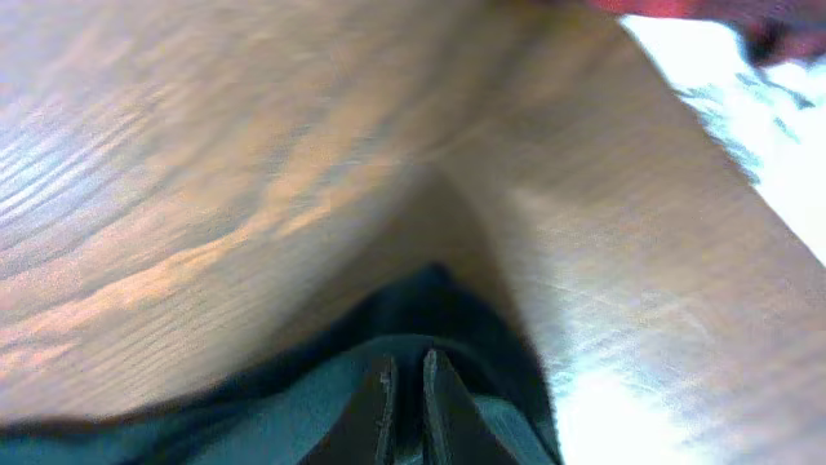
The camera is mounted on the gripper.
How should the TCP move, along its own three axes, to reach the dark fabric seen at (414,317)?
0.002 m right, 0.038 m down and 0.077 m forward
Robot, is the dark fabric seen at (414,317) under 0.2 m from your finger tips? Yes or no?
yes
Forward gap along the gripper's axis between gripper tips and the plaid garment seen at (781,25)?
approx. 0.055 m
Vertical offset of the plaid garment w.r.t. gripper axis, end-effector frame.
0.075 m up
